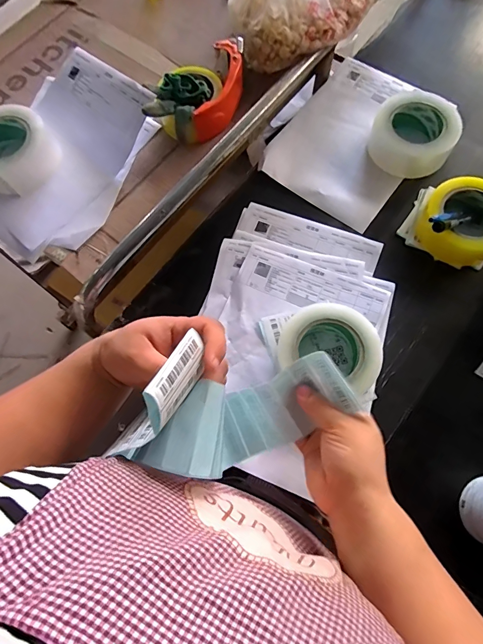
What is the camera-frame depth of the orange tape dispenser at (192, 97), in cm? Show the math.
Edges: (142, 111), (242, 50)
True span across the view: about 18.1 cm
Span in pixels = sqrt((242 - 142)^2 + (111 - 50)^2) = 117 px
Focal length: about 370 px
Distance = focal length * true span / span in pixels = 370 * 18.1 / 117 = 57.2 cm
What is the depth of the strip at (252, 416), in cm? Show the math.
Edges: (103, 456), (359, 405)
True span across the view: about 22.5 cm
Span in pixels = sqrt((359 - 103)^2 + (456 - 405)^2) = 261 px
Distance = focal length * true span / span in pixels = 370 * 22.5 / 261 = 31.9 cm
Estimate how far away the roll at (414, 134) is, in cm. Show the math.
Edges: (370, 133), (462, 132)
True span across the view: about 14.2 cm
Span in pixels = sqrt((462 - 370)^2 + (133 - 132)^2) = 92 px
Distance = focal length * true span / span in pixels = 370 * 14.2 / 92 = 57.1 cm
